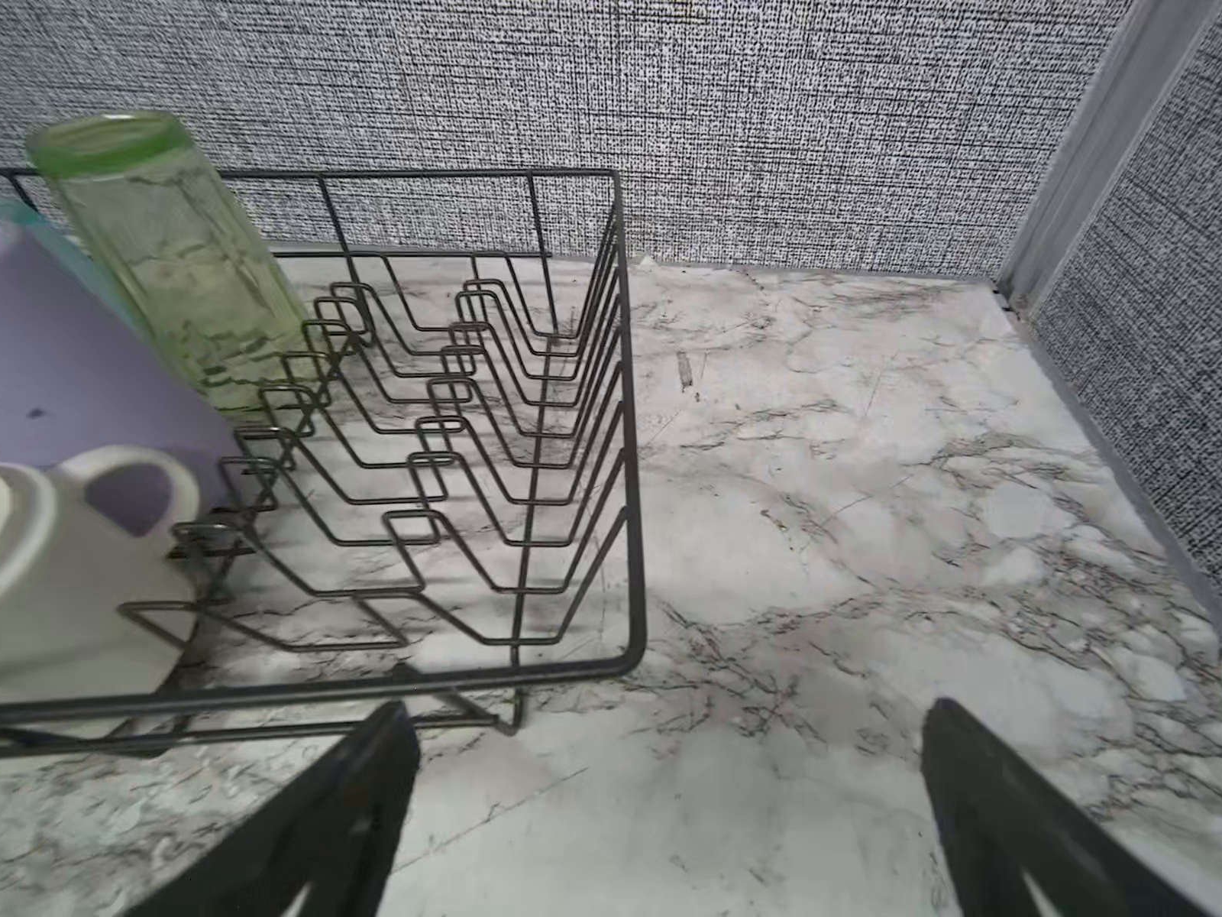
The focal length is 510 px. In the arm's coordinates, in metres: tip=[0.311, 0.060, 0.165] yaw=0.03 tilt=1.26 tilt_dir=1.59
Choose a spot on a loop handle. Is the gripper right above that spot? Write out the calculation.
Loop handle: at (130, 483)
Spot straight below the gripper: (651, 873)
Error right in the image ~ -0.227 m
Error up in the image ~ 0.117 m
Image right, in the arm's axes = (cos(yaw), sin(yaw)) = (cos(0.03), sin(0.03)) = (1.000, 0.030)
Image up, in the arm's axes = (-sin(yaw), cos(yaw)) = (-0.030, 1.000)
Move = error right * image right + error up * image up = -0.227 * (1.000, 0.030) + 0.117 * (-0.030, 1.000) = (-0.231, 0.110) m
New position = tip + move = (0.311, 0.060) + (-0.231, 0.110) = (0.080, 0.170) m
Distance to move = sqrt((-0.231)**2 + 0.110**2) = 0.256 m
Lined up (within 0.02 m)? 0.256 >= 0.02, so no
